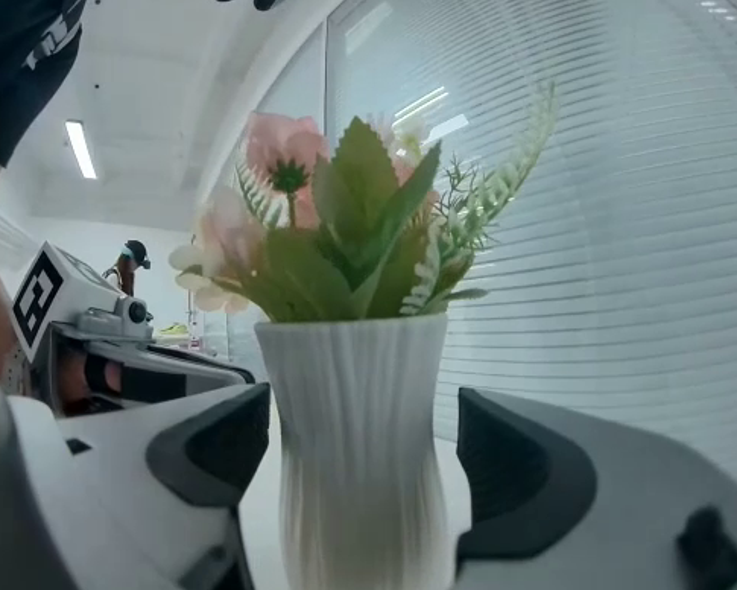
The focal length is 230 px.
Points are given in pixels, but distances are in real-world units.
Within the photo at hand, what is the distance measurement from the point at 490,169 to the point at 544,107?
0.524 feet

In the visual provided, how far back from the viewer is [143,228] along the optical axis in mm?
2748

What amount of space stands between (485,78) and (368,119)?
0.33 metres

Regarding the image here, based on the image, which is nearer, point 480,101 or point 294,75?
point 480,101

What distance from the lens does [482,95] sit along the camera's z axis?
1.133 feet

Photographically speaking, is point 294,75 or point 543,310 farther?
point 294,75

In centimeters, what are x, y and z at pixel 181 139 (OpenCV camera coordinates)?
(-252.5, -207.1, 212.9)

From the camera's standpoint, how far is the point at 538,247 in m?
0.32

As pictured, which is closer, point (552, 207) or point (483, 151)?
point (552, 207)

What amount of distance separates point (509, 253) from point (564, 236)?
0.09 m

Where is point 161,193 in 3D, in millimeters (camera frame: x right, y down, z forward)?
(-3685, -1742, 2962)

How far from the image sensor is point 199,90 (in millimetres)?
1576

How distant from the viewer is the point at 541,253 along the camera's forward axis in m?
0.32

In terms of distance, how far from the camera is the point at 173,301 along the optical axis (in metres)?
3.02

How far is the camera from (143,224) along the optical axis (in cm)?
273.5

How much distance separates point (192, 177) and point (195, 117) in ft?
4.16

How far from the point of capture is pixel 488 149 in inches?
14.08

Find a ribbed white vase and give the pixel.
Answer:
(360,466)
